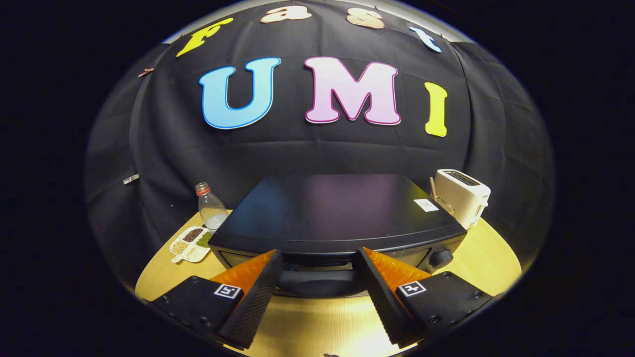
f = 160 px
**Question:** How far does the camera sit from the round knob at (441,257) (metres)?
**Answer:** 0.152m

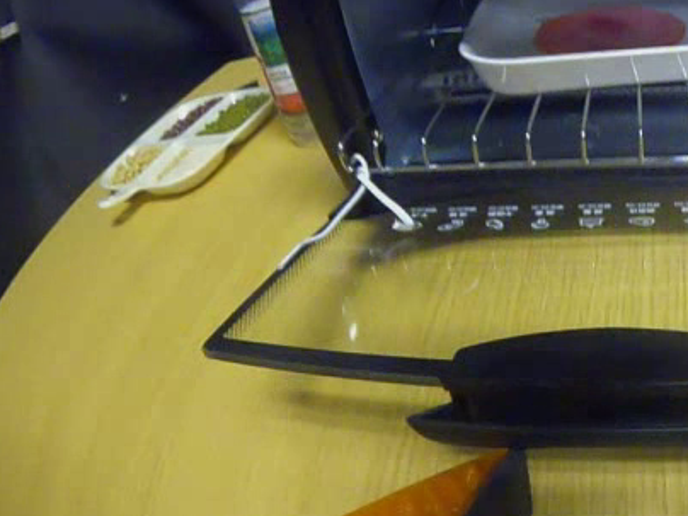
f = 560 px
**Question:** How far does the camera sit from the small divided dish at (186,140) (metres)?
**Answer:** 0.541m

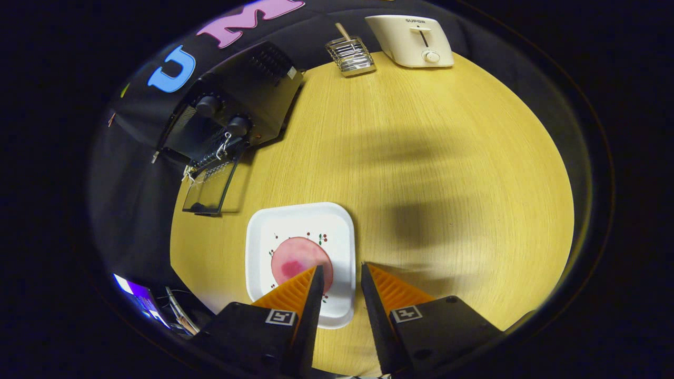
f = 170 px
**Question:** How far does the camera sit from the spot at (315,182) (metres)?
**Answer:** 0.221m

